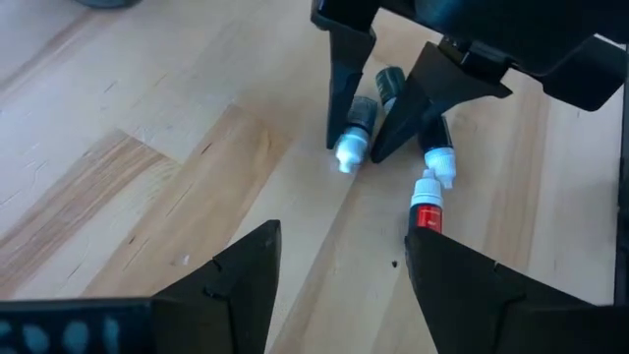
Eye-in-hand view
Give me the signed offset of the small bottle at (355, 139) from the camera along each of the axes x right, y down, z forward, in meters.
(0.023, -0.025, 0.193)
